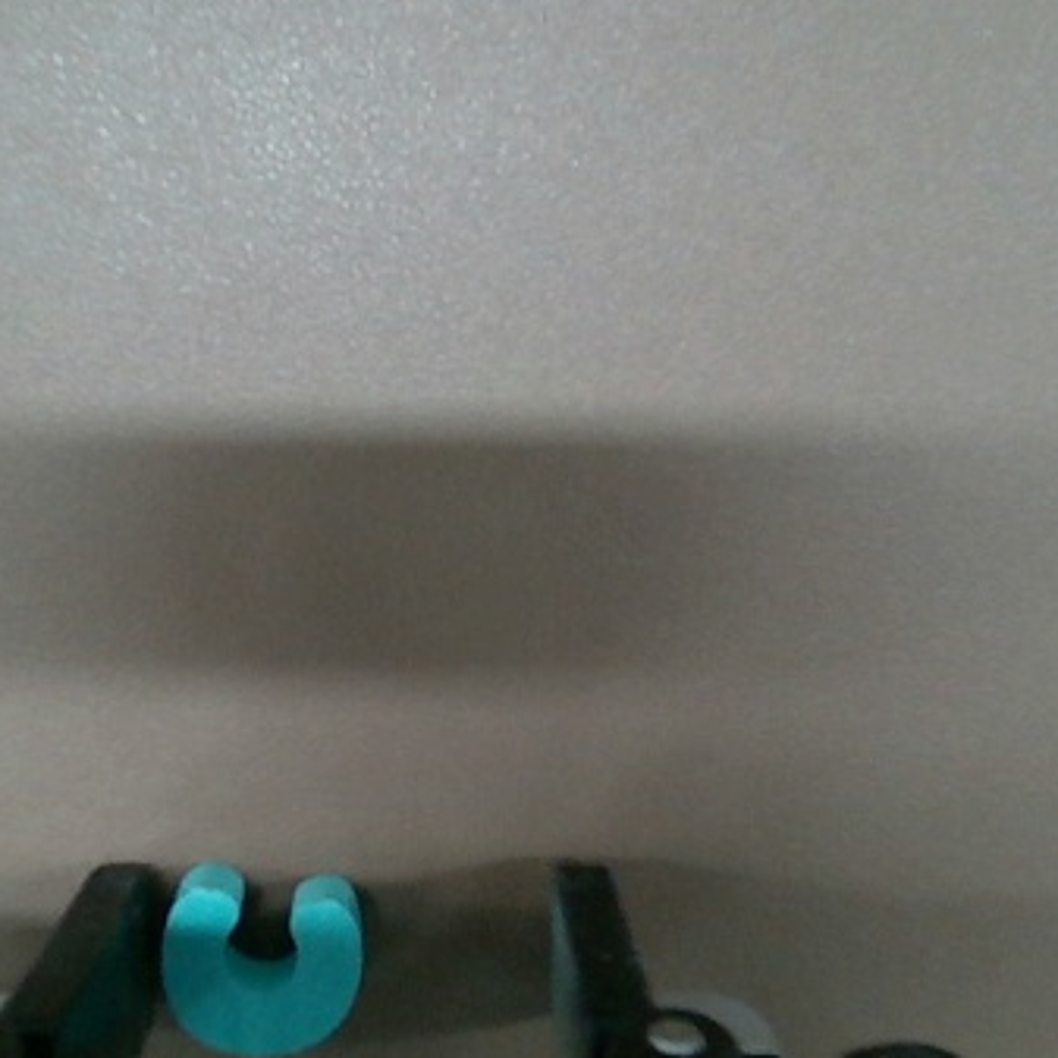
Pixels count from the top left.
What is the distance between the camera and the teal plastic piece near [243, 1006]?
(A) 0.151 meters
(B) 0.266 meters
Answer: A
